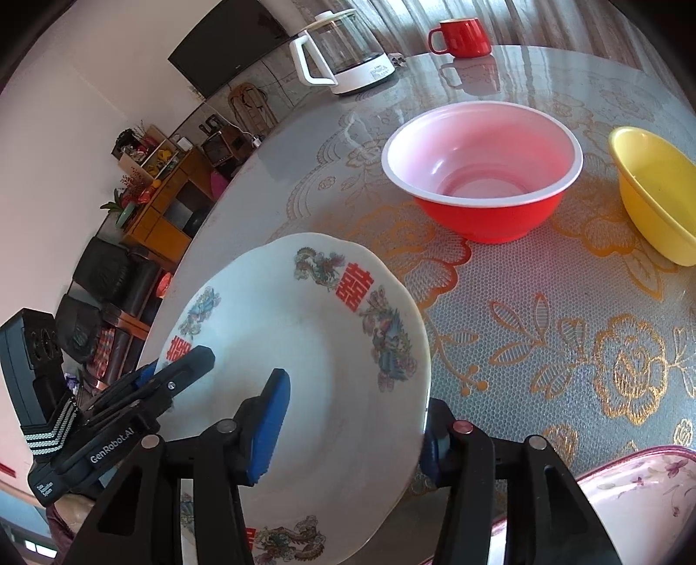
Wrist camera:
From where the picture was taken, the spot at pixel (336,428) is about 12.0 cm away.
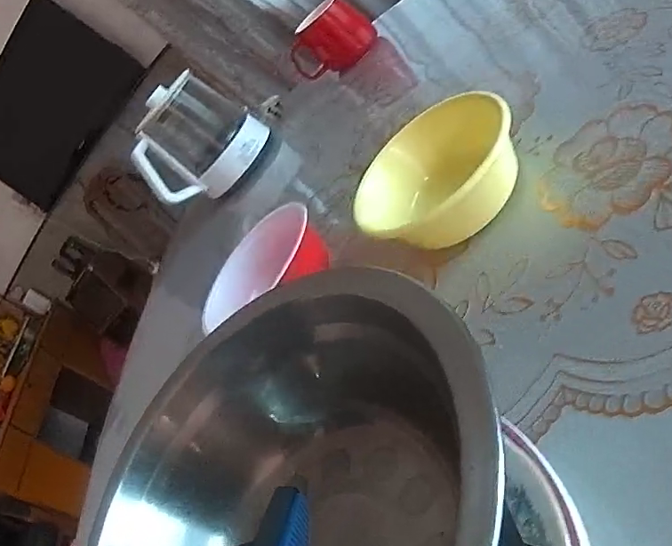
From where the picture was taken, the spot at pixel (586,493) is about 17.3 cm away.
